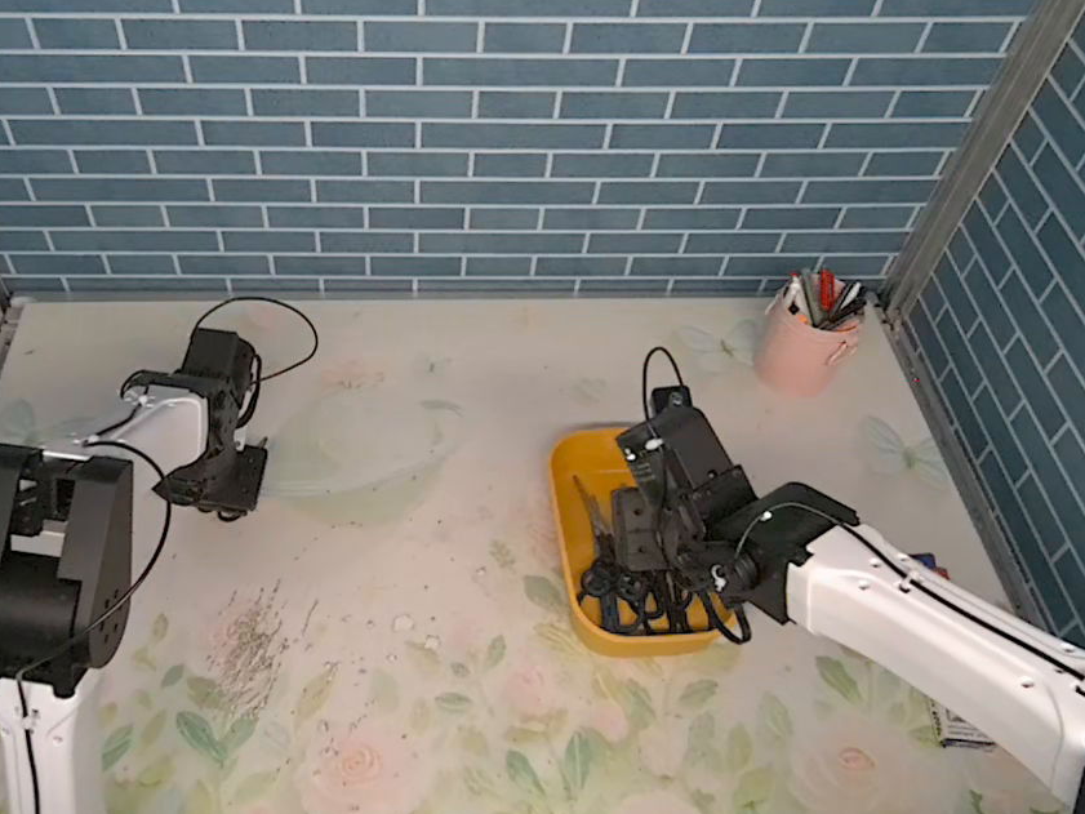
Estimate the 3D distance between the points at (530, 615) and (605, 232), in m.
0.501
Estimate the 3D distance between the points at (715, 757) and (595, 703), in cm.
11.5
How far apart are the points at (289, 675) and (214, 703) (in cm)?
7.4
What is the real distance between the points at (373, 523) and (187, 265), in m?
0.452
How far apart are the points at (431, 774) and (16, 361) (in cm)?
70.9
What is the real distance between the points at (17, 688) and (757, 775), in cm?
64.6
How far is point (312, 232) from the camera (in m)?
1.193
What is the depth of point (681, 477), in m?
0.659
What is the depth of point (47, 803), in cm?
60.5
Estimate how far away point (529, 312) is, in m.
1.226
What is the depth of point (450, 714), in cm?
89.4
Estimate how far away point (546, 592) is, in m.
0.977
